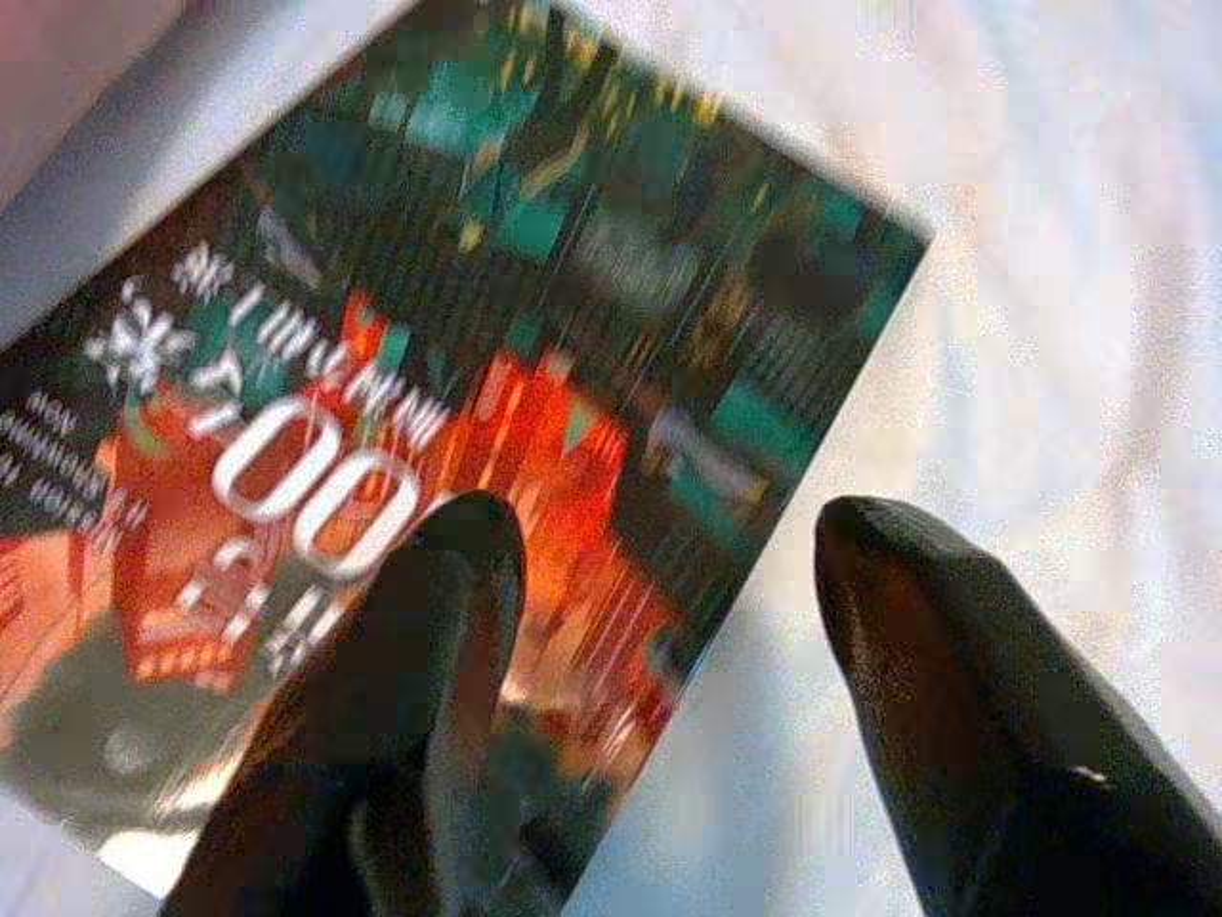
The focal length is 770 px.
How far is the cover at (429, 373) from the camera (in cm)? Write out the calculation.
Real span ~ 21.7 cm
Edge pixels: (137, 880), (617, 50)
Span in pixels = sqrt((617 - 137)**2 + (880 - 50)**2) = 959 px
Distance from the camera = focal length * real span / span in pixels = 770 * 21.7 / 959 = 17.4 cm
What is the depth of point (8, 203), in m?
0.160
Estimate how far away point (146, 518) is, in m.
0.143
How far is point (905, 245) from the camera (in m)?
0.204
